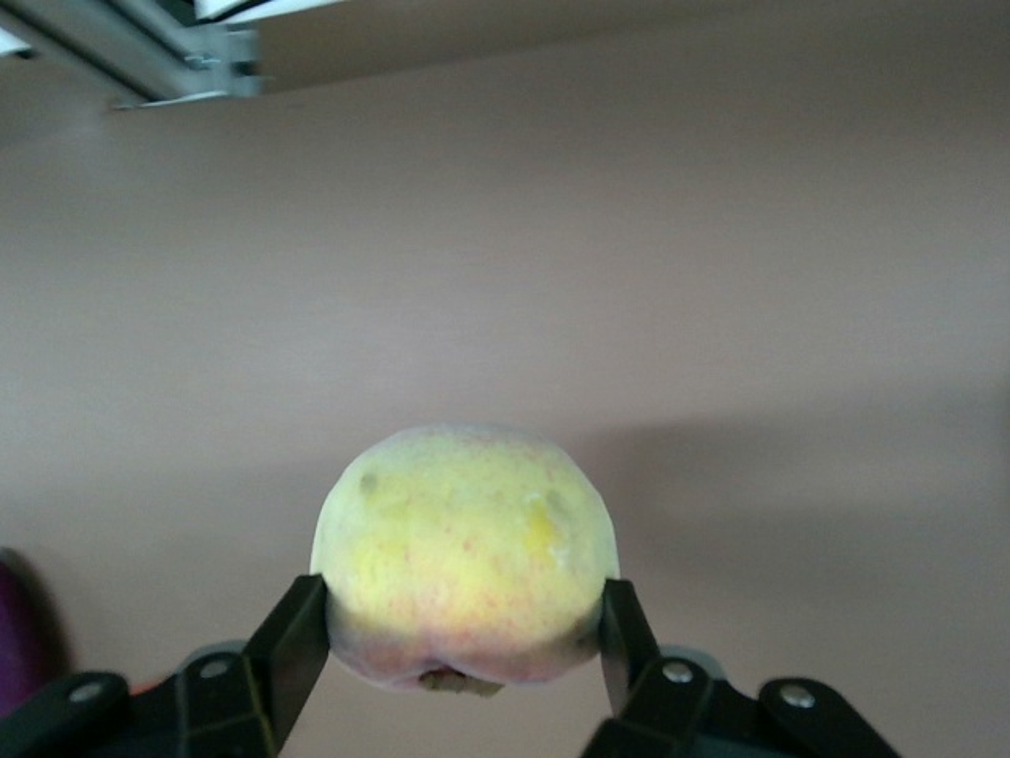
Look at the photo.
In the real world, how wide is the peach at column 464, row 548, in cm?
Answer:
7.6 centimetres
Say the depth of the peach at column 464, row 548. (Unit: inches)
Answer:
5.4 inches
